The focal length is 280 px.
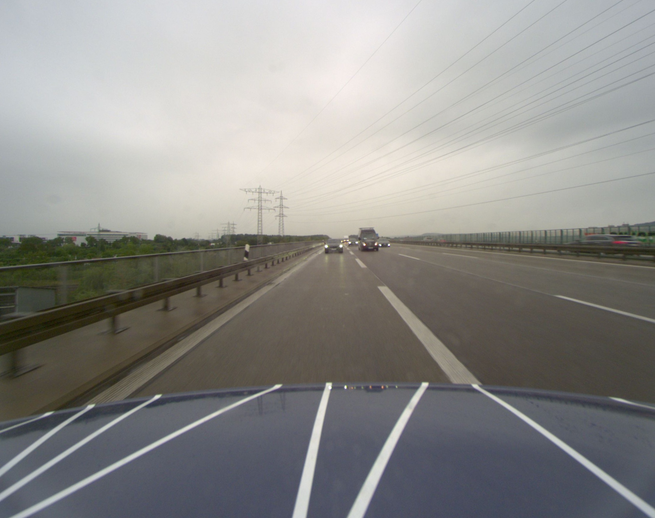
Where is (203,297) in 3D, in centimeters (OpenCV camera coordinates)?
(-327, 101, 759)

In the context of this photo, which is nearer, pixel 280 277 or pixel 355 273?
pixel 280 277

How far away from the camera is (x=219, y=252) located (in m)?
10.3

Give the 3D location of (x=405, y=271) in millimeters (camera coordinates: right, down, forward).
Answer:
(3809, 576, 14028)

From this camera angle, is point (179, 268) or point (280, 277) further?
point (280, 277)

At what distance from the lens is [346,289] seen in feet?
31.7

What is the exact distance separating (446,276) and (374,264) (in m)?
6.24

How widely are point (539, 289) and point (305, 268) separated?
1031 centimetres

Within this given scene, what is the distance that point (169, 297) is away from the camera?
5.34 m

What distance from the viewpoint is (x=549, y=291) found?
8548 millimetres

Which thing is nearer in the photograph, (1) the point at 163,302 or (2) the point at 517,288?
(1) the point at 163,302

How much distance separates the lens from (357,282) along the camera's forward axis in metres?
11.1

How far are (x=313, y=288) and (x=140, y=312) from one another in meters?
5.48

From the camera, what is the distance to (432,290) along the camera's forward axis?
9.09m

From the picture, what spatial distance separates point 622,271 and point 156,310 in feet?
56.9

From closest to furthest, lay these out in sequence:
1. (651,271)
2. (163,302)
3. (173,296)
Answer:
(163,302)
(173,296)
(651,271)

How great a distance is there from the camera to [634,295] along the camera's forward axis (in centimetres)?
755

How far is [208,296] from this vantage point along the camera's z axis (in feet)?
25.6

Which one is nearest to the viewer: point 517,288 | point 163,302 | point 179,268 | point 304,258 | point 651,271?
point 163,302

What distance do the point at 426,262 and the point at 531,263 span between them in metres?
5.61

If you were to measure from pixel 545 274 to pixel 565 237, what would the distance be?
41.3 m

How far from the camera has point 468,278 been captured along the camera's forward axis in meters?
11.2

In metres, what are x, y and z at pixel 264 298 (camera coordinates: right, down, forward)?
(-1.77, 1.10, 8.08)
